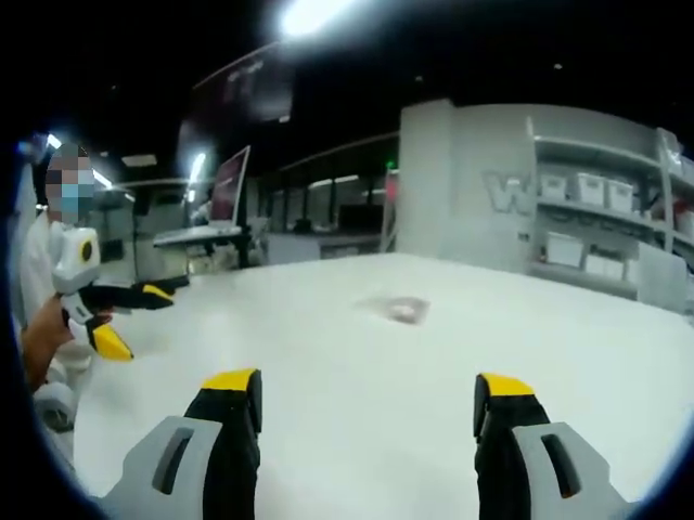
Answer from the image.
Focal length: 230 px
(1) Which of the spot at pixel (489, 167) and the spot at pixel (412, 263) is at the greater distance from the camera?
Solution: the spot at pixel (489, 167)
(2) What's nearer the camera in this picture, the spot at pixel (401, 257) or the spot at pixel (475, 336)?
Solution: the spot at pixel (475, 336)
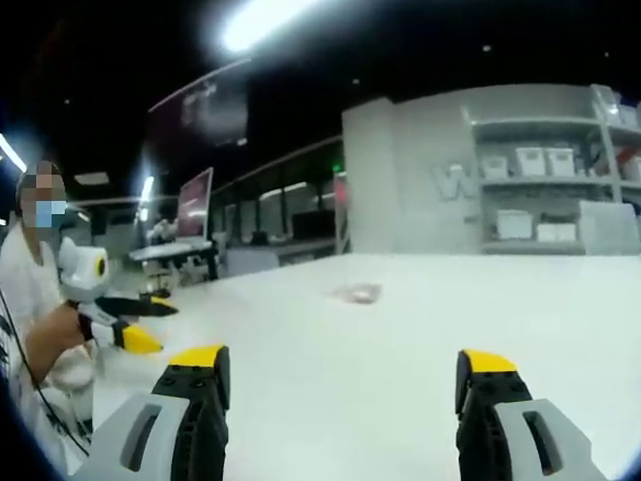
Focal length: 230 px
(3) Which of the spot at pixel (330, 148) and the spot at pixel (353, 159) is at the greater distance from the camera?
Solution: the spot at pixel (330, 148)
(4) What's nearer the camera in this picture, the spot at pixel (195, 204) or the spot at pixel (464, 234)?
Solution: the spot at pixel (195, 204)
